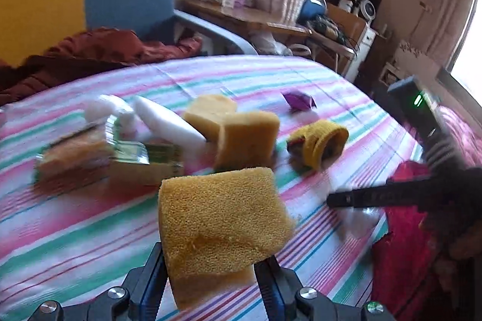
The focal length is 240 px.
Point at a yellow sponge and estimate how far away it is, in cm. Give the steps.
Pixel: (221, 222)
Endpoints: (162, 246), (289, 216)
Span in the image = sqrt((289 - 162)^2 + (246 - 216)^2) = 130 px
Real span ≈ 5.2 cm
Distance from the camera = focal length * real span / span in the image = 240 * 5.2 / 130 = 9.6 cm
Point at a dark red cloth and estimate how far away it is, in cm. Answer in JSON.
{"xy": [85, 54], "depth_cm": 39.4}
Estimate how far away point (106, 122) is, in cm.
21.3
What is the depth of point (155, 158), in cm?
21.3
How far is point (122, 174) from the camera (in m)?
0.213
